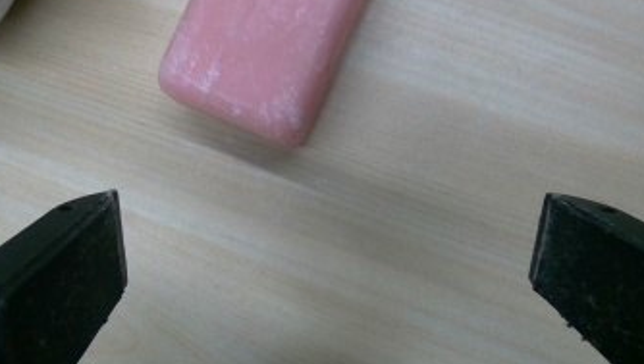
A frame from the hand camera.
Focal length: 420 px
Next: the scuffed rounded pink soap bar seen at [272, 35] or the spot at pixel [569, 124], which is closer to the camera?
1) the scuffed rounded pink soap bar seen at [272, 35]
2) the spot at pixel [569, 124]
1) the scuffed rounded pink soap bar seen at [272, 35]

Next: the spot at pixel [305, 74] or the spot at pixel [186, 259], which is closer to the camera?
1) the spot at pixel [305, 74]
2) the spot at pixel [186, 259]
1) the spot at pixel [305, 74]

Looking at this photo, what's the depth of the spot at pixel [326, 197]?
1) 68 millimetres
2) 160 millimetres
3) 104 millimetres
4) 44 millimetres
2) 160 millimetres

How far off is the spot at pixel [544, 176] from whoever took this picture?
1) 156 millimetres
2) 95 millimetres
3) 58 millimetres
1) 156 millimetres

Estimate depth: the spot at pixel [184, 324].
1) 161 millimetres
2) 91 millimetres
1) 161 millimetres

